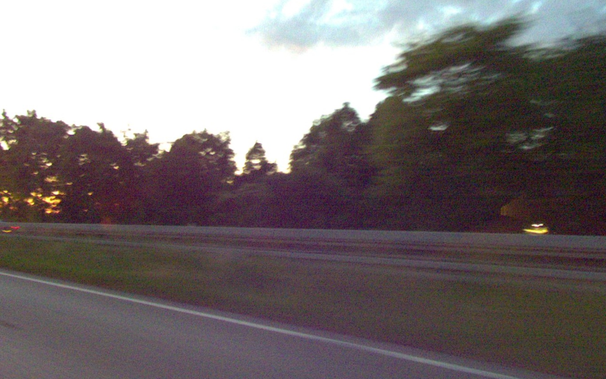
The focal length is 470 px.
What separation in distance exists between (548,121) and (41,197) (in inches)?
1475

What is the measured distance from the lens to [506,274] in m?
7.41

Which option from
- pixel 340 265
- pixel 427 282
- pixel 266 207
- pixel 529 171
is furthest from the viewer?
pixel 266 207

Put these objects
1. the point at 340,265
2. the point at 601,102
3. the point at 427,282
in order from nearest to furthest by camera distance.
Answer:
the point at 427,282 < the point at 340,265 < the point at 601,102

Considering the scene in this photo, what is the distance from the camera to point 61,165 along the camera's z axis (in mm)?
34962

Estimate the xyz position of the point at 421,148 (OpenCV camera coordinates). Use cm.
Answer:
(517, -174, 2151)

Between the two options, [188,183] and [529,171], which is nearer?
[529,171]

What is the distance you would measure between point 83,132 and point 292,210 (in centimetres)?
2021

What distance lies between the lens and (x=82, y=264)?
1109 centimetres

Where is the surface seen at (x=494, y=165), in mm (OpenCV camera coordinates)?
(7262, -881, 18781)

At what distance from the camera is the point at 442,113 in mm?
18477

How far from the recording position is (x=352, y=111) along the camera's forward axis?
36.7 meters

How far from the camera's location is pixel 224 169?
55196 millimetres

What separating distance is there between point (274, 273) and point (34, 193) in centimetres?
3727

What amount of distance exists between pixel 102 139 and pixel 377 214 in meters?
23.5

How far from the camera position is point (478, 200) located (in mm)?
20861

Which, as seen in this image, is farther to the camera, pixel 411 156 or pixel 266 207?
pixel 266 207

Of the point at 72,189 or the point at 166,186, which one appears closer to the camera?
the point at 166,186

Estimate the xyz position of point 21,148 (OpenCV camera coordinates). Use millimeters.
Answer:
(-26552, -3785, 42044)

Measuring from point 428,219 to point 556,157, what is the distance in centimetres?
569

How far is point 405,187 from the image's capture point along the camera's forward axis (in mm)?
22941

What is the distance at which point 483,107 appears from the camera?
61.7 feet

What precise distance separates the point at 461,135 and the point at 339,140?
63.8ft
